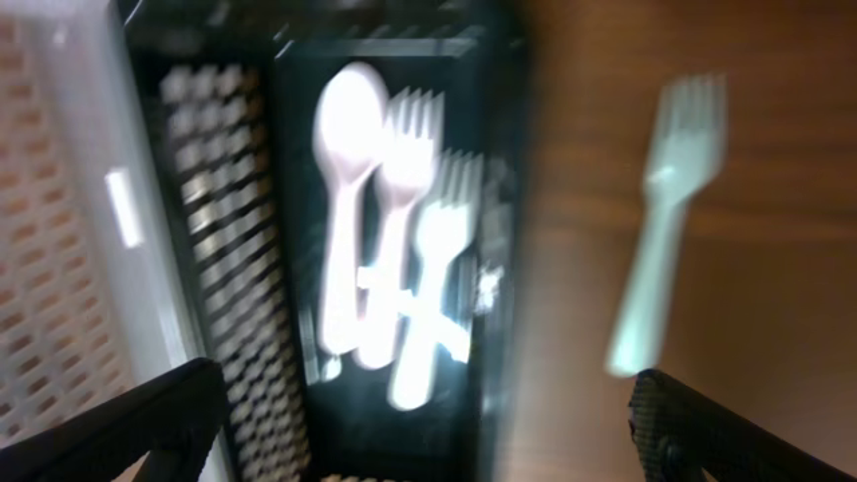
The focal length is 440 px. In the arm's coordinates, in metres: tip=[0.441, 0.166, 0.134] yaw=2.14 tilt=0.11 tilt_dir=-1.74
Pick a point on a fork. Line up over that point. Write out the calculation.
Fork: pixel (447, 220)
Where the gripper would land: (448, 214)
Error right in the picture ≈ 0.000 m
Error up in the picture ≈ -0.004 m
Picture right, in the arm's axes = (cos(yaw), sin(yaw)) = (cos(2.14), sin(2.14)) = (-0.539, 0.842)
Picture up, in the arm's axes = (-sin(yaw), cos(yaw)) = (-0.842, -0.539)
Move = error right × picture right + error up × picture up = 0.000 × (-0.539, 0.842) + (-0.004) × (-0.842, -0.539) = (0.003, 0.002) m
Goal = tip + move = (0.441, 0.166) + (0.003, 0.002) = (0.444, 0.168) m
Distance to move = √(0.003² + 0.002²) = 0.004 m
Already lined up (within 0.02 m)? 0.004 < 0.02, so yes
